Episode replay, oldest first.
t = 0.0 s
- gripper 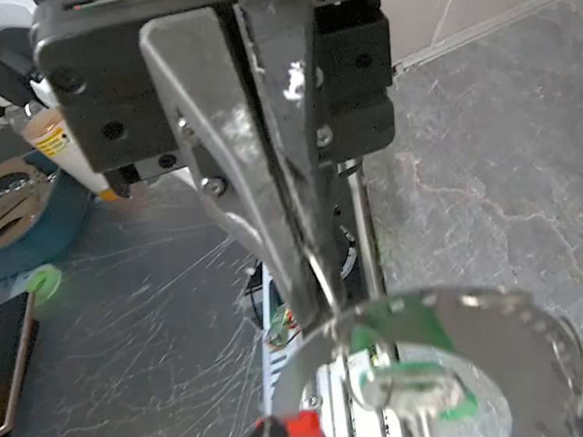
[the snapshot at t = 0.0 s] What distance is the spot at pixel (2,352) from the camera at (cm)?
Looking through the camera, the spot at pixel (2,352) is about 73.0 centimeters away.

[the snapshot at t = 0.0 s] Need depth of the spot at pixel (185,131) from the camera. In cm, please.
The camera is separated from the spot at pixel (185,131) by 15.5 centimeters.

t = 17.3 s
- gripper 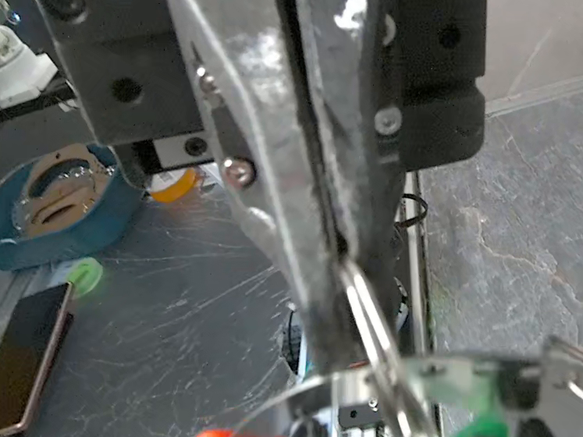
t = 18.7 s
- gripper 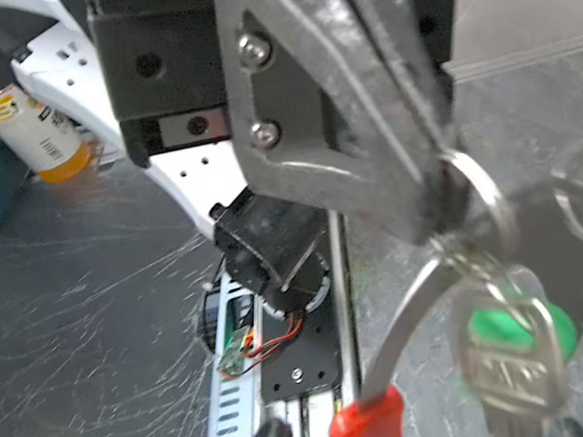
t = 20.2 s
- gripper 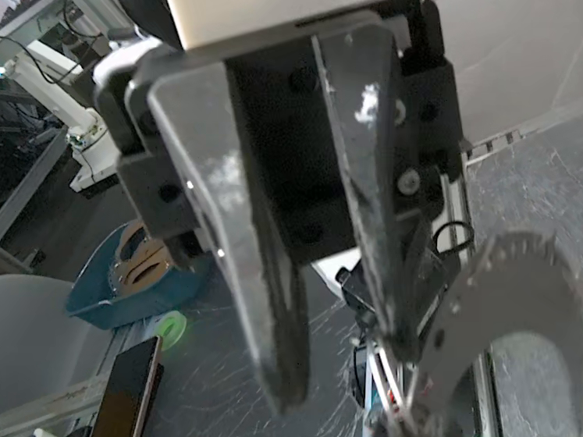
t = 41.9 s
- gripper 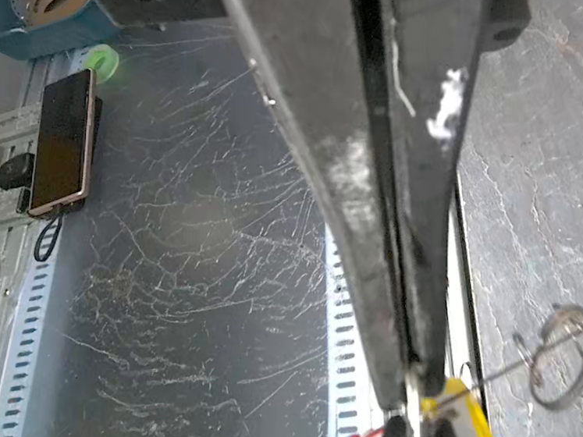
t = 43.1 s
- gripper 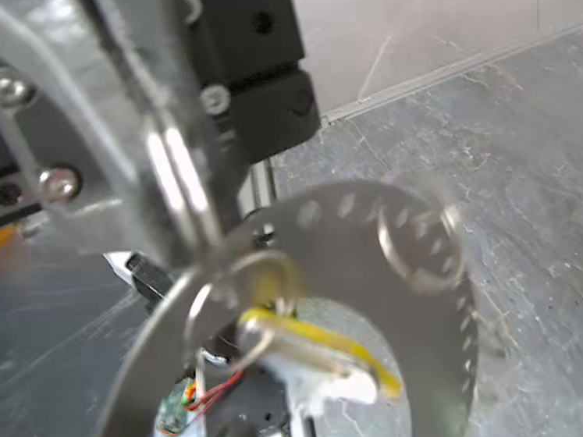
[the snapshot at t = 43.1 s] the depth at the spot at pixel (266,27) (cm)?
By my estimate, the spot at pixel (266,27) is 15.4 centimeters from the camera.

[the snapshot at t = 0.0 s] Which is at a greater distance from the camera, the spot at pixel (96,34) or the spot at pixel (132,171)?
Of the spot at pixel (96,34) and the spot at pixel (132,171), the one sitting further away is the spot at pixel (132,171).

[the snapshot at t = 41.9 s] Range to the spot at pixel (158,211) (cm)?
The camera depth at the spot at pixel (158,211) is 63.4 centimeters.

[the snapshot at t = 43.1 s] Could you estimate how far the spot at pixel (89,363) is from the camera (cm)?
The spot at pixel (89,363) is at a depth of 60.2 centimeters.

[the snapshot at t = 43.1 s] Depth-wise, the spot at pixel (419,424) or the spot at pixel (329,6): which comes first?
When the spot at pixel (419,424) and the spot at pixel (329,6) are compared by distance to the camera, the closer is the spot at pixel (419,424).

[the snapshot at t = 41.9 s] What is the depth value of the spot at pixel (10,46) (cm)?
The camera sees the spot at pixel (10,46) at a depth of 79.4 centimeters.

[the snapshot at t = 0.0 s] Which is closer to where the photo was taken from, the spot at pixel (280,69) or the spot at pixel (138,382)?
For the spot at pixel (280,69) versus the spot at pixel (138,382), closer to the camera is the spot at pixel (280,69).

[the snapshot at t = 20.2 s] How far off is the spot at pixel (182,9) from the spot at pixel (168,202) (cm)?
Straight-line distance, the spot at pixel (168,202) to the spot at pixel (182,9): 5.2 centimeters.

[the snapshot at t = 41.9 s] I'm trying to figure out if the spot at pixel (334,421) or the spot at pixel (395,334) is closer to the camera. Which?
Between the spot at pixel (334,421) and the spot at pixel (395,334), the one closer to the camera is the spot at pixel (395,334).

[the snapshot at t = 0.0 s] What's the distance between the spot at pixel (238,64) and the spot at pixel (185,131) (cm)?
The straight-line distance between the spot at pixel (238,64) and the spot at pixel (185,131) is 2.7 centimeters.

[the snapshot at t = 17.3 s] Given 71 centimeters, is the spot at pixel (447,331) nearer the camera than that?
yep

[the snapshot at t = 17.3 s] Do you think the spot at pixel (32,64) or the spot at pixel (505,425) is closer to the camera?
Of the spot at pixel (32,64) and the spot at pixel (505,425), the camera is closer to the spot at pixel (505,425).

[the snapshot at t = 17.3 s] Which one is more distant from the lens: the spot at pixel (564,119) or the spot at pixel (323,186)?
Between the spot at pixel (564,119) and the spot at pixel (323,186), the more distant from the lens is the spot at pixel (564,119).

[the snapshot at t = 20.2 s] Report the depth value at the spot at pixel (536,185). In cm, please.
The camera sees the spot at pixel (536,185) at a depth of 56.6 centimeters.

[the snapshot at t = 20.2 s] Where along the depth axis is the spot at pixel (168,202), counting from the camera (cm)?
The camera is separated from the spot at pixel (168,202) by 16.9 centimeters.

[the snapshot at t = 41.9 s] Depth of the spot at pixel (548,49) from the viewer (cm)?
The spot at pixel (548,49) appears at a camera distance of 45.6 centimeters.

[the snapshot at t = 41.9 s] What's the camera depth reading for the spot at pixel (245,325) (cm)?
The photo places the spot at pixel (245,325) at a depth of 53.9 centimeters.

